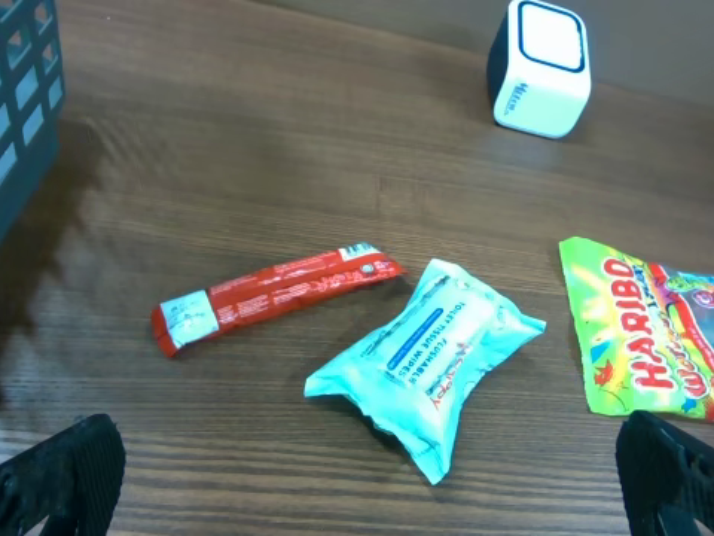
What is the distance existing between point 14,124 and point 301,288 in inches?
6.61

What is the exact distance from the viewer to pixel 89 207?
0.308 m

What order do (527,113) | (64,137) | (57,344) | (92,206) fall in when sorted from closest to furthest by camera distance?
(57,344) → (92,206) → (64,137) → (527,113)

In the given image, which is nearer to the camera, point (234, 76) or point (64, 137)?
point (64, 137)

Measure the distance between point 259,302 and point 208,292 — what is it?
0.028 metres

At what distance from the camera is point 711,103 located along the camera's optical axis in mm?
651

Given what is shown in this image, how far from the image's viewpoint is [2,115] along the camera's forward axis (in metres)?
0.234

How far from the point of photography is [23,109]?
0.831 ft

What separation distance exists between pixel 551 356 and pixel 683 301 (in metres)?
0.116

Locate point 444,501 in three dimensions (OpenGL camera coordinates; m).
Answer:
(0.044, -0.117, -0.239)

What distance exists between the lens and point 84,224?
298mm

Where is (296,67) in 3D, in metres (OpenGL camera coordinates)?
(-0.059, 0.197, -0.476)

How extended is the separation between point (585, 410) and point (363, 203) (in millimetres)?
207

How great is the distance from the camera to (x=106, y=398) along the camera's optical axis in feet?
0.775

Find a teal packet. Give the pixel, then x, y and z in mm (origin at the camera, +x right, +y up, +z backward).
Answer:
(427, 355), at (37, -45, -252)

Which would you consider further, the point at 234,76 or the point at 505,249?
the point at 234,76

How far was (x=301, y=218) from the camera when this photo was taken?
0.344 metres

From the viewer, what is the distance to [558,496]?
0.830 ft
